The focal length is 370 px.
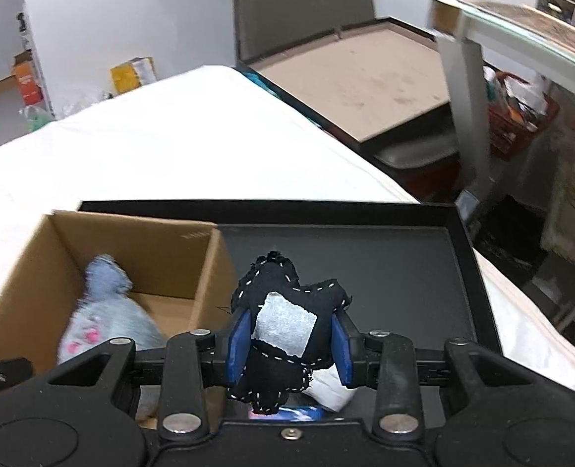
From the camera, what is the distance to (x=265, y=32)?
70.2 cm

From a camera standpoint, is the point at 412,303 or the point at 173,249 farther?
the point at 412,303

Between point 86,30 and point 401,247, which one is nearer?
point 401,247

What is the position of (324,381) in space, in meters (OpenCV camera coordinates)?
(0.025, 0.102, 0.239)

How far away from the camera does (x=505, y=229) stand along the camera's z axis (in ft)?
2.079

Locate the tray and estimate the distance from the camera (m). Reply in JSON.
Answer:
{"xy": [381, 258], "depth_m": 0.343}

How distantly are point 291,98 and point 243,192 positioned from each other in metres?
0.219

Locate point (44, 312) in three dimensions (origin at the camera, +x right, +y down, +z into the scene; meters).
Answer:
(-0.193, 0.063, 0.243)

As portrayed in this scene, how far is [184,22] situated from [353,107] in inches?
46.65

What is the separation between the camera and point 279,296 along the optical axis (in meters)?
0.136

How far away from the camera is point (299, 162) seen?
1.473 feet

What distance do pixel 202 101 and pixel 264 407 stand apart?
1.757ft

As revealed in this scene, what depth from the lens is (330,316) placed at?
5.18 inches

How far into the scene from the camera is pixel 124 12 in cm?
118.0

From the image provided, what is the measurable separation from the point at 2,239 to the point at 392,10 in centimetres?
95.3

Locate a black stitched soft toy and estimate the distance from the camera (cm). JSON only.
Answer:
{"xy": [287, 322], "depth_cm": 13.3}

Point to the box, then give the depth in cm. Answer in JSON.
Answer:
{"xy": [183, 268], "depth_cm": 27.4}

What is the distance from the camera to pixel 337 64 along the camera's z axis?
2.162 ft

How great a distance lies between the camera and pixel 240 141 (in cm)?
48.4

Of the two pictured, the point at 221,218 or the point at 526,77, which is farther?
the point at 526,77

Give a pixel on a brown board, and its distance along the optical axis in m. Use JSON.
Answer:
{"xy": [361, 75], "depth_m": 0.631}
